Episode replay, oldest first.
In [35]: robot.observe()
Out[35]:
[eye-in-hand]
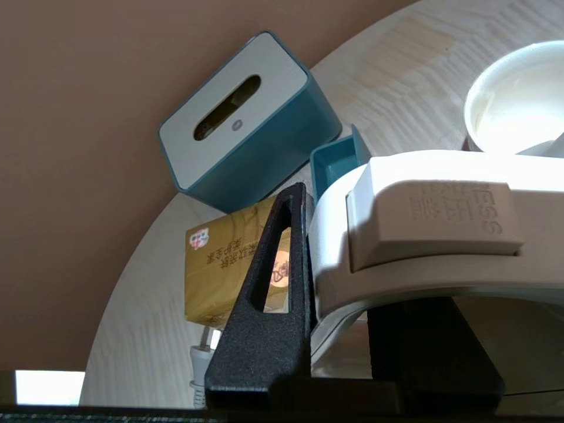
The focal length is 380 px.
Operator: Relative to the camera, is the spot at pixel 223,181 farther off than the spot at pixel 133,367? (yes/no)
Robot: No
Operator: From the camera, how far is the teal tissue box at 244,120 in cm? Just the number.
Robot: 37.3
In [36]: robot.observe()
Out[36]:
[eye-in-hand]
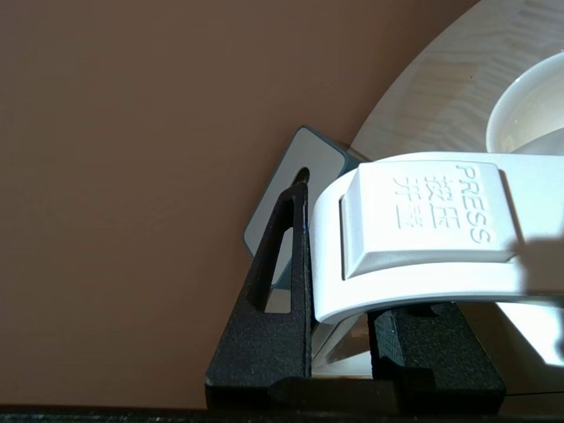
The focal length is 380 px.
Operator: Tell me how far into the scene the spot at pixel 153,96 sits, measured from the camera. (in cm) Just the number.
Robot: 39.9
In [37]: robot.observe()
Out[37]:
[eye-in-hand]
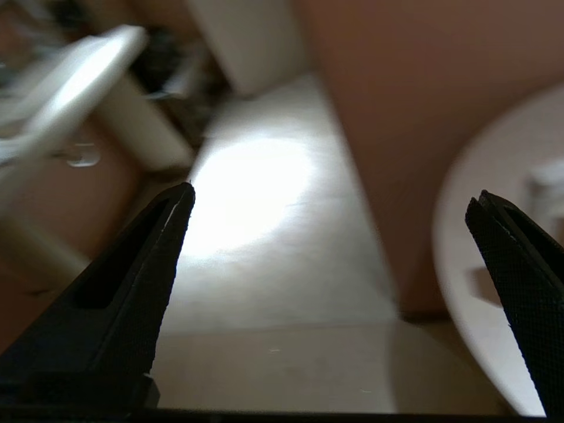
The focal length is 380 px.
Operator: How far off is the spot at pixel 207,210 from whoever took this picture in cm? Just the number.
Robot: 184.7
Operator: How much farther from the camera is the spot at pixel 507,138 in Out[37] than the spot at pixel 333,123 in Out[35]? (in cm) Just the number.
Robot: 12.9
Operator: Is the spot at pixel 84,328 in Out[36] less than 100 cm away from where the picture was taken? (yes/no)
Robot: Yes
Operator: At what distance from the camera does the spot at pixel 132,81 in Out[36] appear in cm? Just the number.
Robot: 38.6
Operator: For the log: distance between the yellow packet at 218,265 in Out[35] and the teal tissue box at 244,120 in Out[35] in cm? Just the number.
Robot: 14.1
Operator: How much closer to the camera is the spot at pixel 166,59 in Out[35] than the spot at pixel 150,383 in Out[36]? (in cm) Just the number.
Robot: 16.3
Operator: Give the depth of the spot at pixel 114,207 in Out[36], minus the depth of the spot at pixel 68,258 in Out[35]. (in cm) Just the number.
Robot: -8.7
